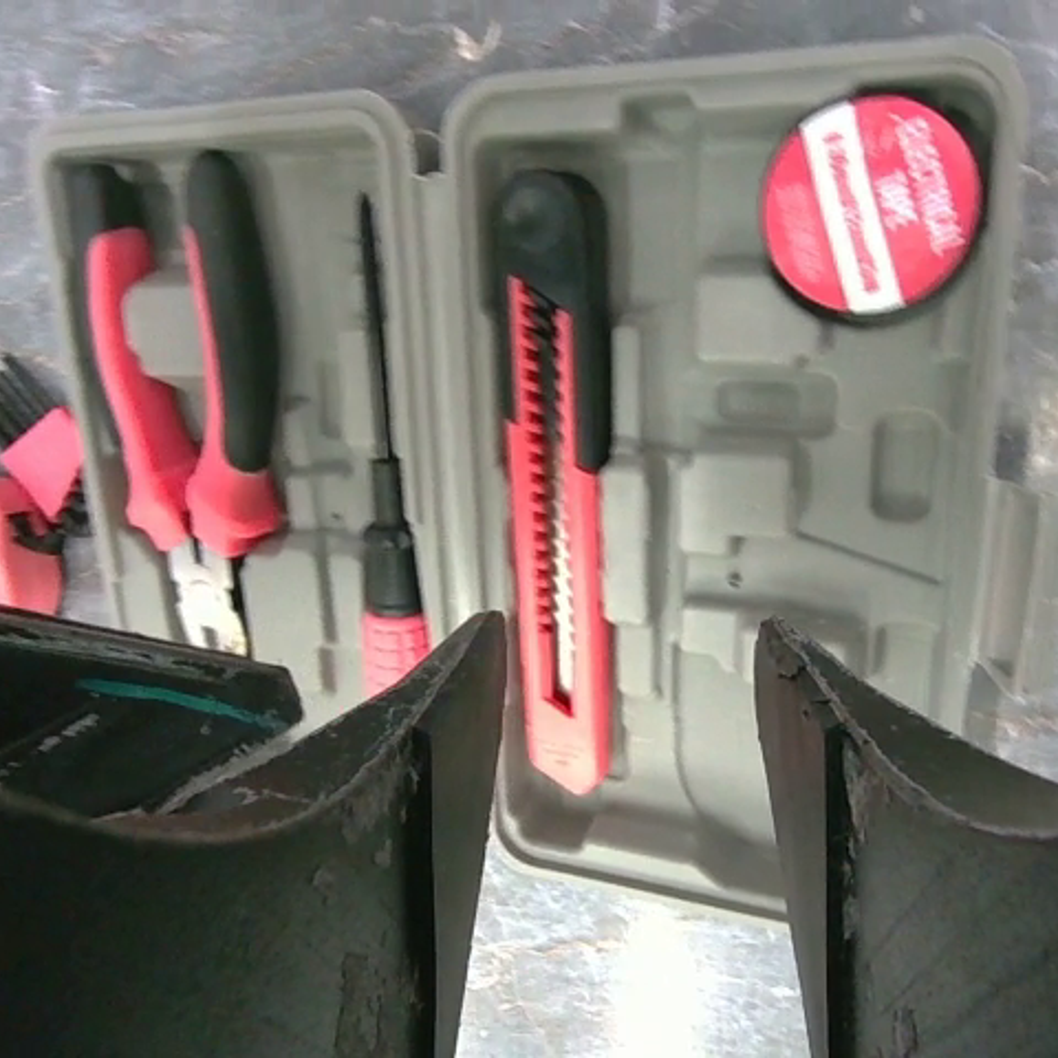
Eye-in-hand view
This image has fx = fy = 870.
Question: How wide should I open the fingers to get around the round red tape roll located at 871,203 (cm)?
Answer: 4.2cm

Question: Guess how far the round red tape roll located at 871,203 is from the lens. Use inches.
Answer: 6.7in

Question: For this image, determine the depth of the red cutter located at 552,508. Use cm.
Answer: 21.5cm

